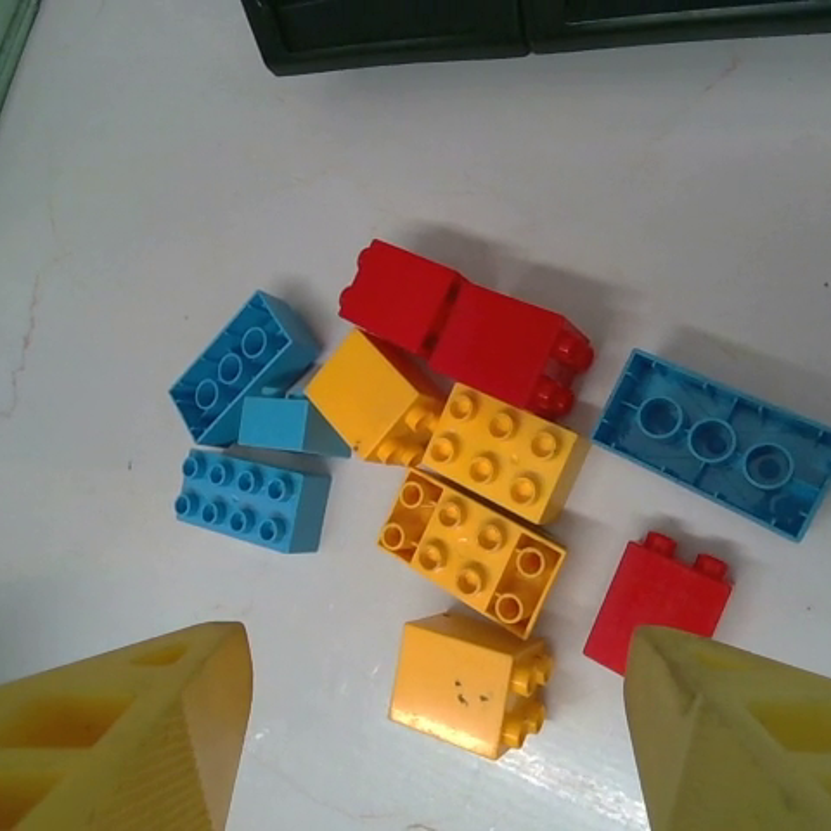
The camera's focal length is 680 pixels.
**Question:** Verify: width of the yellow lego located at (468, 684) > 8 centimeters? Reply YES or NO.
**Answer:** NO.

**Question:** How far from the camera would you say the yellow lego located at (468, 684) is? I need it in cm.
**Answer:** 20.7 centimeters.

